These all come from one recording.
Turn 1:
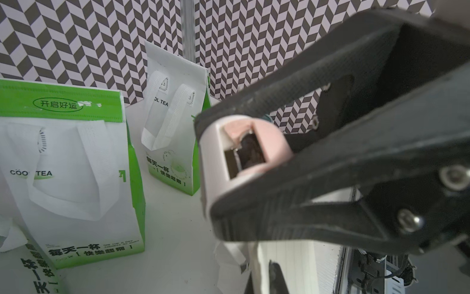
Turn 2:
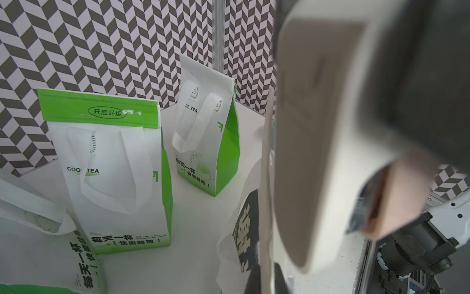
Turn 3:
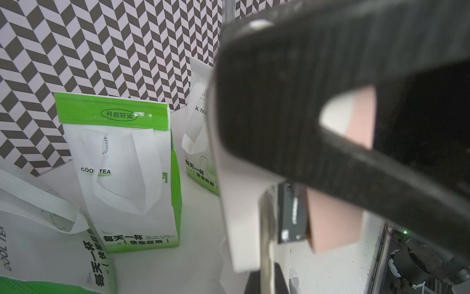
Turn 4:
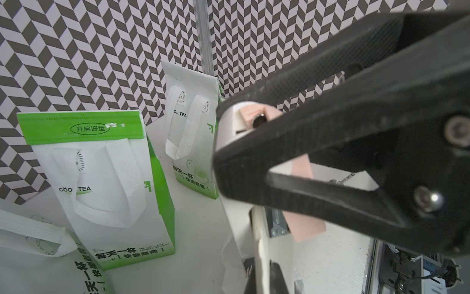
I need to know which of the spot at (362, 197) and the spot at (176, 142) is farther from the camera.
The spot at (176, 142)
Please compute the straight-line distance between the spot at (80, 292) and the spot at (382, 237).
37.8 cm
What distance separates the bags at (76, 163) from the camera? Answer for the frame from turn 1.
25.0 cm
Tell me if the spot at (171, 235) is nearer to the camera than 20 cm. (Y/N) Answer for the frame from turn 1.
N
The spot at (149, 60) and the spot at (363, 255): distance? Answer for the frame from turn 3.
69.5 cm
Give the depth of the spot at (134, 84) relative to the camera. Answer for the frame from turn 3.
58.4 cm
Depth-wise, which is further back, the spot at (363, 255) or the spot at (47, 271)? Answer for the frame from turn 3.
The spot at (363, 255)
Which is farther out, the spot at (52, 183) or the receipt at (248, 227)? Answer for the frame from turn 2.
The spot at (52, 183)
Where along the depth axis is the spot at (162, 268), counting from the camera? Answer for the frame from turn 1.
35.4 cm
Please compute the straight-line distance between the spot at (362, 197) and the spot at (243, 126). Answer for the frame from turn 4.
4.8 cm
